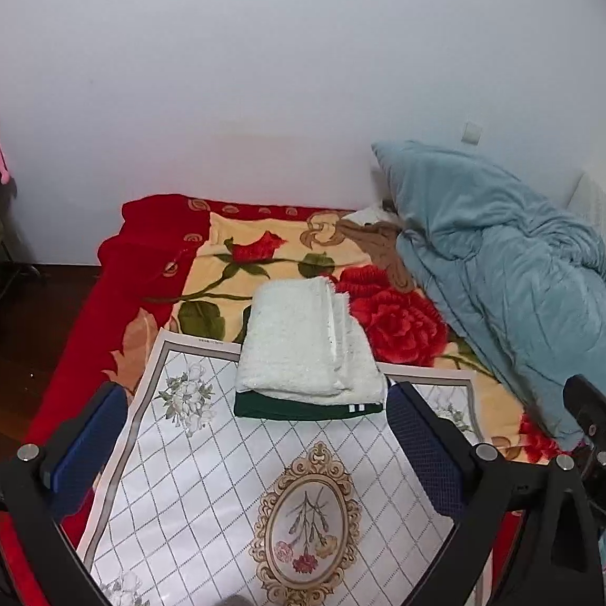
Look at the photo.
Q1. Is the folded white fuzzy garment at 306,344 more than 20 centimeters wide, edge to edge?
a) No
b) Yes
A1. b

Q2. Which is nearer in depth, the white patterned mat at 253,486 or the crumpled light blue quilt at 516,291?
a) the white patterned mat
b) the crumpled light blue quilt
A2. a

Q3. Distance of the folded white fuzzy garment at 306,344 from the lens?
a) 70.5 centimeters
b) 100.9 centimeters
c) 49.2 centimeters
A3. a

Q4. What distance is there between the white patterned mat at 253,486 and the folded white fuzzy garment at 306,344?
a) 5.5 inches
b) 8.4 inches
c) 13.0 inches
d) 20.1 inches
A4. c

